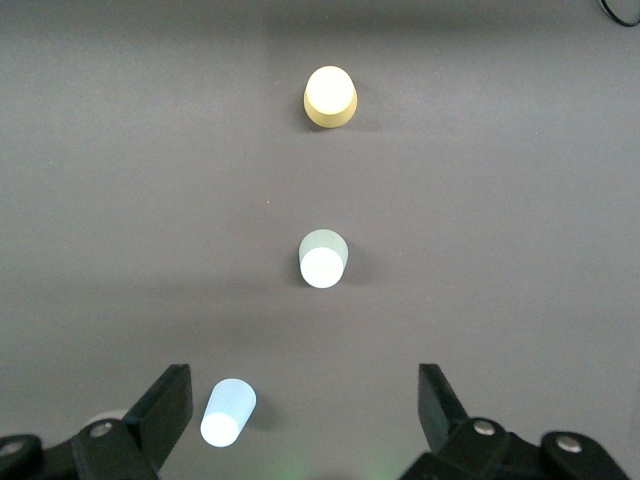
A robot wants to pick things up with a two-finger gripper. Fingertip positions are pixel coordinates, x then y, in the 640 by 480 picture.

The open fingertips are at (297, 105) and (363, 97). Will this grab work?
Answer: Yes

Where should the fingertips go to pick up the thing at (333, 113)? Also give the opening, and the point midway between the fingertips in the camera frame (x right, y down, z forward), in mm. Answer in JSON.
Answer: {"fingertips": [[300, 98], [358, 98]], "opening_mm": 75, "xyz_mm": [9, -185, 498]}

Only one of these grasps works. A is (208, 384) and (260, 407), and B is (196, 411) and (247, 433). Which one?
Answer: B

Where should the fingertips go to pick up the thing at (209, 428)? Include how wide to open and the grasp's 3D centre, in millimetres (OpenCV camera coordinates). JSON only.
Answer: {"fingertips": [[200, 406], [250, 425]], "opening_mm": 81, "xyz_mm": [-148, 268, 591]}

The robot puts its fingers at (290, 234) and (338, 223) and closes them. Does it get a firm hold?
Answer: No

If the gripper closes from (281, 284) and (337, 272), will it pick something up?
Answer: No

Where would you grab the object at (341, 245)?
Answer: [[295, 258], [350, 261]]

